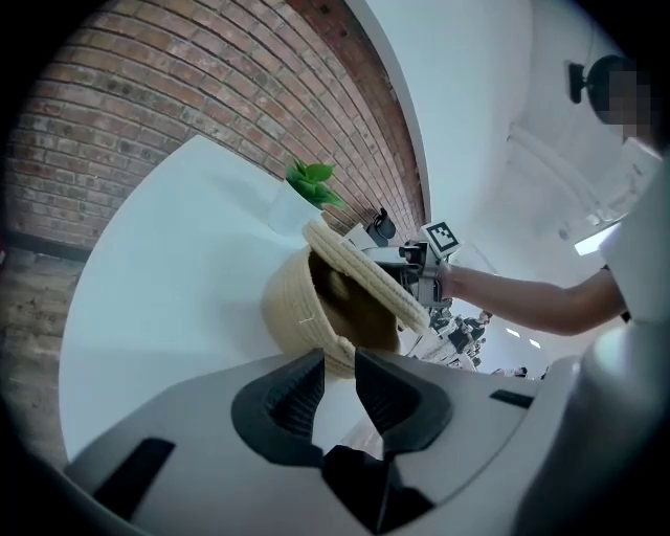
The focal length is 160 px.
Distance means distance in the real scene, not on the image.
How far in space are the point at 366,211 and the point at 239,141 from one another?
3.119ft

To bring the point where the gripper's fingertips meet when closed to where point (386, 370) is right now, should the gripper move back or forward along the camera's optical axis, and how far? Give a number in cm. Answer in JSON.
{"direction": "back", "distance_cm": 3.9}

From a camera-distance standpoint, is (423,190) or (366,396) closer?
(366,396)

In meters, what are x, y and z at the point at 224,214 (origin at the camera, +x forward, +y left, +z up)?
(0.239, 0.201, 0.100)

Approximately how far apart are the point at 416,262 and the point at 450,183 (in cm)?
147.8

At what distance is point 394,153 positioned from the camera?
0.833 m

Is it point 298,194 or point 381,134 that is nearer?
point 298,194

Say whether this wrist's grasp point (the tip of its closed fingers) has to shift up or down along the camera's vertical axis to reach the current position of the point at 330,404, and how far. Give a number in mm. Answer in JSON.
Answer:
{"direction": "down", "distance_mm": 120}

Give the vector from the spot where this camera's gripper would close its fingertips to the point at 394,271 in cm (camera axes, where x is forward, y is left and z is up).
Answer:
(16.9, -9.5, 5.0)

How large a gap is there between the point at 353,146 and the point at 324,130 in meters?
0.190

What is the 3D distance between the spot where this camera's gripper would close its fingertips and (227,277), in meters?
0.167

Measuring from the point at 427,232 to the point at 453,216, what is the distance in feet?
7.224

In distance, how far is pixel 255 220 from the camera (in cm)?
30.4

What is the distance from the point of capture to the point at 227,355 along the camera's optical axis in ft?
0.391

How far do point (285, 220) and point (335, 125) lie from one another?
615 mm

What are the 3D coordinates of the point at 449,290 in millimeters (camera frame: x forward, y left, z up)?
(261, -211, -39)

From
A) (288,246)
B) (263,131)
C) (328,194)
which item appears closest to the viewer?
(328,194)

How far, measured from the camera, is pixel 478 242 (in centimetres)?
230.0

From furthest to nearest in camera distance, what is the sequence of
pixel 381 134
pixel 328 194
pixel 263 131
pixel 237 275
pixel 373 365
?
pixel 381 134 → pixel 263 131 → pixel 328 194 → pixel 237 275 → pixel 373 365

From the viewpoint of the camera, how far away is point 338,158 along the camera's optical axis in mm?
717

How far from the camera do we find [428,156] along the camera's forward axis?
784 millimetres

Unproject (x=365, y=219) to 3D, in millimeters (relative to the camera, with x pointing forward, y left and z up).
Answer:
(1253, -232, 416)

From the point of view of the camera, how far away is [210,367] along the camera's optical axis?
0.330ft

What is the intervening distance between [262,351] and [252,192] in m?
0.403

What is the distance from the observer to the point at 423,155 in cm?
78.0

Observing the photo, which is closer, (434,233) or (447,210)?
(434,233)

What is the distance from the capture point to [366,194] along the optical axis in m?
1.027
